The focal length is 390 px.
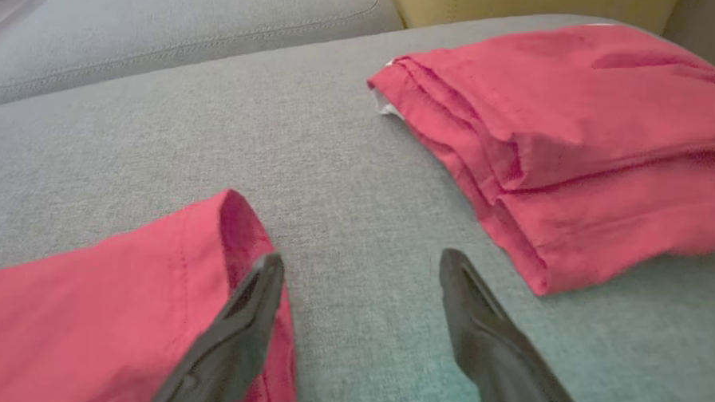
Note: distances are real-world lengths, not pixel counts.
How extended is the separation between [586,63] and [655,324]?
0.129 m

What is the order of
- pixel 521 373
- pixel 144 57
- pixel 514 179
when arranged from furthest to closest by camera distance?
1. pixel 144 57
2. pixel 514 179
3. pixel 521 373

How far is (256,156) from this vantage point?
0.665 feet

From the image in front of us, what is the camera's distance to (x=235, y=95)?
0.258m

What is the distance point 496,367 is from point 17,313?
149 mm

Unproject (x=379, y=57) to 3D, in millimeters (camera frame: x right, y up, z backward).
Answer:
(16, 102, -289)

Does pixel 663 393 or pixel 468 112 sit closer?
pixel 663 393

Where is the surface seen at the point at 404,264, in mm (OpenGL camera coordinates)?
(18, -24, -149)

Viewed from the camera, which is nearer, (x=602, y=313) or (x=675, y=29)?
(x=602, y=313)

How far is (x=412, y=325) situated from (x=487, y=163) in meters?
0.070

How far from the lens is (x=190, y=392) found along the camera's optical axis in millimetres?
65

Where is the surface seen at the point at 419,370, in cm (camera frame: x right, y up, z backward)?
(2.0, -5.4, -12.2)

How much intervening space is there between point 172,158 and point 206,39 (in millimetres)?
307

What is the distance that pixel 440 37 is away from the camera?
1.039 ft

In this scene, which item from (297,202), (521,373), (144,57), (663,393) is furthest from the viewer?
(144,57)

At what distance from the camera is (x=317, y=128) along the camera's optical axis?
218 mm

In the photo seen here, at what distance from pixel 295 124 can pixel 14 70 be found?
0.444 m

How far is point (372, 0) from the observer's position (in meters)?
0.499

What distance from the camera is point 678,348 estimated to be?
121 mm

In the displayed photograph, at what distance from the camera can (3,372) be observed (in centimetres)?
11.3

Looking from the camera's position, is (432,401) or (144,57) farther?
(144,57)

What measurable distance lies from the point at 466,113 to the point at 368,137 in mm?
59

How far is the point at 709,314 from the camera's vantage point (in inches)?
5.06
